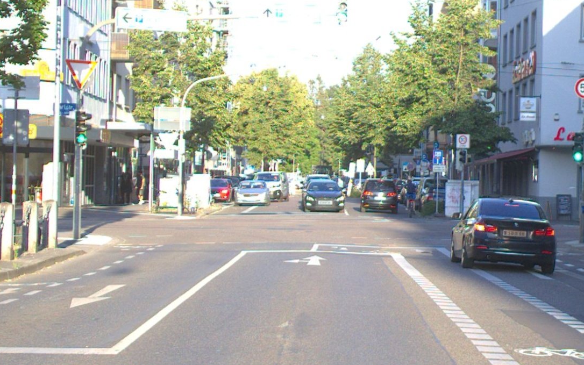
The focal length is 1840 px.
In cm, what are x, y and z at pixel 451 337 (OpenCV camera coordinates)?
(158, 152, 1810)

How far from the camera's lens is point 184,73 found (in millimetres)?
78824

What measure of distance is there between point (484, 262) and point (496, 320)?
563 inches

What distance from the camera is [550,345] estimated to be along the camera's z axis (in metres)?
18.0

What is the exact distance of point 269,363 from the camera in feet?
48.8

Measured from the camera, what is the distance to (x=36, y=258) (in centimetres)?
3426

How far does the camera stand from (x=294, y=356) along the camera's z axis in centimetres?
1542

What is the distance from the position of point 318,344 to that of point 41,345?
2.50 metres

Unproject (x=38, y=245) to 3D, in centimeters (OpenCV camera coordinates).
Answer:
(-500, 124, 3669)

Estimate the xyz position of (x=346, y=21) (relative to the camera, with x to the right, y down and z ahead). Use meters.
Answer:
(1.41, -4.17, 47.90)

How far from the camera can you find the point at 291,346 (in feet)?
54.0

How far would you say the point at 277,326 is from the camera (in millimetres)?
18652

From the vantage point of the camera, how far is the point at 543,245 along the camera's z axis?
34452 millimetres

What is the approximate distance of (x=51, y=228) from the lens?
36609 mm
